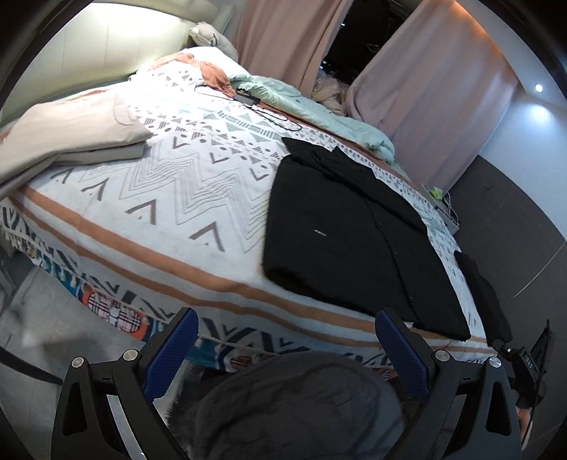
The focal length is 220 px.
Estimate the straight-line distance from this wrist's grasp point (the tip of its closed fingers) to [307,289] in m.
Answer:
0.095

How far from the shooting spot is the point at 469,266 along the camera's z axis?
59.1cm

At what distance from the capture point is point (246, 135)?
52.7cm

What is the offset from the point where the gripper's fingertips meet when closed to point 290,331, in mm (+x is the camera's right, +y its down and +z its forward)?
(7, 68, 119)

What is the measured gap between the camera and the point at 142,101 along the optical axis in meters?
0.439

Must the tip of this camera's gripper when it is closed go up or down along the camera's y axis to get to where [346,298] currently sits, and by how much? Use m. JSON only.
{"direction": "down", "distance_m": 0.024}

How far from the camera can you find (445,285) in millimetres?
425

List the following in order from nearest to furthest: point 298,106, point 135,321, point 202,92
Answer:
1. point 135,321
2. point 202,92
3. point 298,106

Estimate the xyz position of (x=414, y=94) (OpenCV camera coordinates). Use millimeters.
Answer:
(1063, -1250, 1220)

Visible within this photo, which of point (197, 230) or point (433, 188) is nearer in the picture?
point (197, 230)

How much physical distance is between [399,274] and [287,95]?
1.404 meters

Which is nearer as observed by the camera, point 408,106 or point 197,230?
point 197,230

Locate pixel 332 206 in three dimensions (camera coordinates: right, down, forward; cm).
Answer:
(9.1, -7.7, 40.2)

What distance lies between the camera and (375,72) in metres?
1.149

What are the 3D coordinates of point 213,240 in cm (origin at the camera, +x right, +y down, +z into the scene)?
(-7.7, -0.7, 22.8)

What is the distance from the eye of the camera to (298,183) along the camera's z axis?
1.322ft

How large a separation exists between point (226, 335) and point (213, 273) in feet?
0.354

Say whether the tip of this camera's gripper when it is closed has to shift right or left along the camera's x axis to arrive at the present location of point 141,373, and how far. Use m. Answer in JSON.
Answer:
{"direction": "left", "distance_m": 0.051}

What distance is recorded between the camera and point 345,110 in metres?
1.420

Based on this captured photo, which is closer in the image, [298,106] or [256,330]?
[256,330]

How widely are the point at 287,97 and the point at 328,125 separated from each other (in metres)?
0.388

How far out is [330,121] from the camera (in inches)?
46.39

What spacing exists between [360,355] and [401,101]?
1.904 m

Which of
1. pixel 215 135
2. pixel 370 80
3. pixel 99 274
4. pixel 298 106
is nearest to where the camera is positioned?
pixel 99 274

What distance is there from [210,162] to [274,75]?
153.9 centimetres

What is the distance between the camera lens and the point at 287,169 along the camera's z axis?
16.77 inches

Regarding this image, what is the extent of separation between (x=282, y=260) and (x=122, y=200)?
200 millimetres
